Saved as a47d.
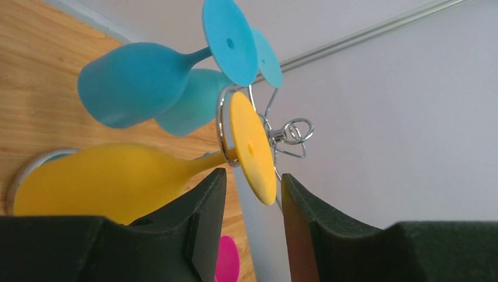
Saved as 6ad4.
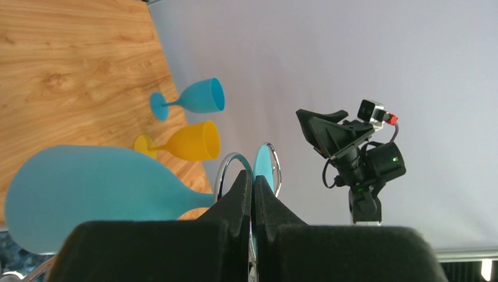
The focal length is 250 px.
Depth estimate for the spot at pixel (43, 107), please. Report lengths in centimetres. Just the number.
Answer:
36.6
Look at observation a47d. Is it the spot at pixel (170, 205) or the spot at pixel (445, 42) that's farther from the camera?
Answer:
spot at pixel (445, 42)
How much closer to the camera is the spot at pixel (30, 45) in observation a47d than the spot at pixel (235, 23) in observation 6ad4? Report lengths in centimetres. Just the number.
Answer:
33.1
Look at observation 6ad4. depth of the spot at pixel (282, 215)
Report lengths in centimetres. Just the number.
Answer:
8.2
